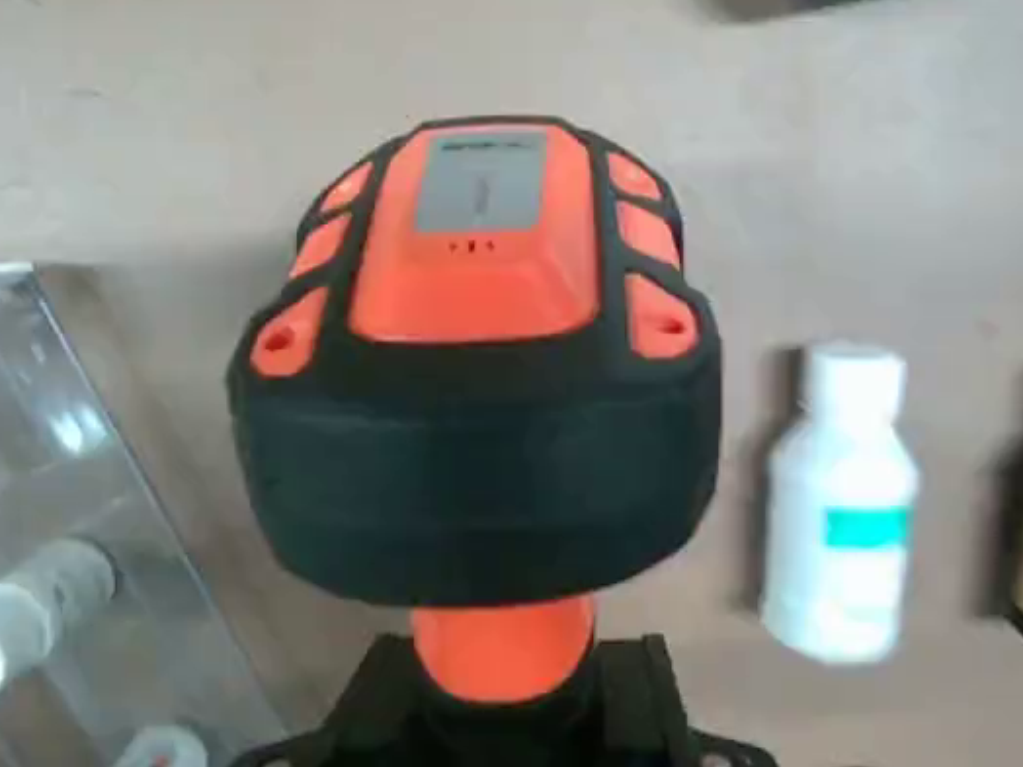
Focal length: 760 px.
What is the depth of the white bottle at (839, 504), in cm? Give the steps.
True size ≈ 4.6 cm
Opposite edges: (766, 501), (913, 508)
Apparent size = √((913 − 766)² + (508 − 501)²) = 147 px
Distance = focal length × true size / apparent size = 760 × 4.6 / 147 = 23.8 cm
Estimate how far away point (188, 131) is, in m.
0.24
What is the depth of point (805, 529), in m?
0.24
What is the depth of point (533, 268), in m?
0.09
